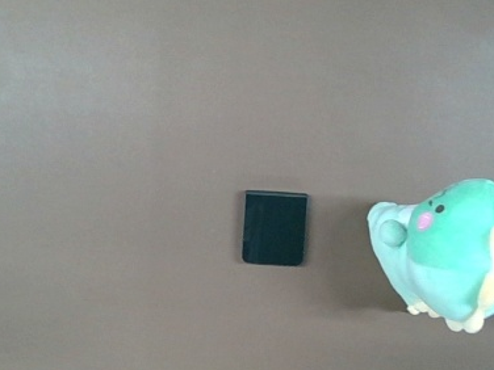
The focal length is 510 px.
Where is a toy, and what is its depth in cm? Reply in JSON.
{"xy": [456, 256], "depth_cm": 41.7}
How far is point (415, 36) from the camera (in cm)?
56.5
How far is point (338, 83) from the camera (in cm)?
57.5
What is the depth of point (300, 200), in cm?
58.7
